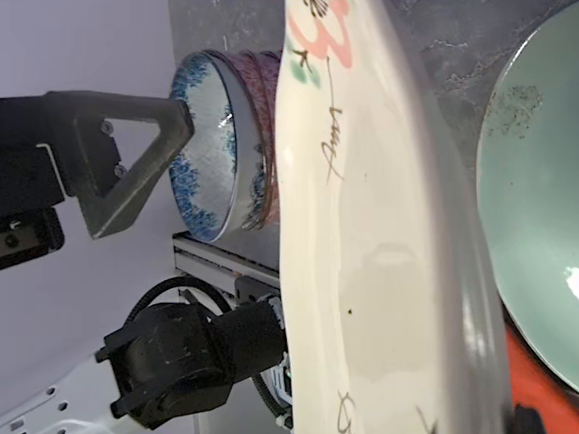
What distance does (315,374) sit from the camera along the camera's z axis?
7.47 inches

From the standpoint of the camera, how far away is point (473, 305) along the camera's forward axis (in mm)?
82

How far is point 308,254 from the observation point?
0.188 meters

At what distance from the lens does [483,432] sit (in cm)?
7.5

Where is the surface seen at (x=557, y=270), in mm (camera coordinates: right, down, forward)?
(143, 31, 275)

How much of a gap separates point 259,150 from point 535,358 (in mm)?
207

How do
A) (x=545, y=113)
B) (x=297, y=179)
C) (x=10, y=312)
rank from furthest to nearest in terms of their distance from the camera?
(x=10, y=312)
(x=545, y=113)
(x=297, y=179)

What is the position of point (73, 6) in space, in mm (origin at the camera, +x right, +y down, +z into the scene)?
(-255, -252, 787)

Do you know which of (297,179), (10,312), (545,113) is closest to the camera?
(297,179)

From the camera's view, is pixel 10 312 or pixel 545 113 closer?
pixel 545 113

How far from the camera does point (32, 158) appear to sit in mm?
297

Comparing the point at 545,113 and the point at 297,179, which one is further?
the point at 545,113

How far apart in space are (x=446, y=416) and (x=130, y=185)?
22.7 cm

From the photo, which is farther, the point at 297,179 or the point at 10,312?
the point at 10,312

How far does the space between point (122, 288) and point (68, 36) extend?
31.9 centimetres

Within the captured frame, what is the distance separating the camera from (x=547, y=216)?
10.98 inches

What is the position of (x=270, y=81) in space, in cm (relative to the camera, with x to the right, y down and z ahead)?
(-1.0, -8.1, 36.2)

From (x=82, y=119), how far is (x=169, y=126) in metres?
0.049

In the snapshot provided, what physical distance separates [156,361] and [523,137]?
0.356 meters

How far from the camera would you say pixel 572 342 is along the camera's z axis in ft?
0.901

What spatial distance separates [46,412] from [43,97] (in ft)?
0.996

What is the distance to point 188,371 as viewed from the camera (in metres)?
0.513

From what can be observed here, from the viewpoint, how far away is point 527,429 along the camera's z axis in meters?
0.077
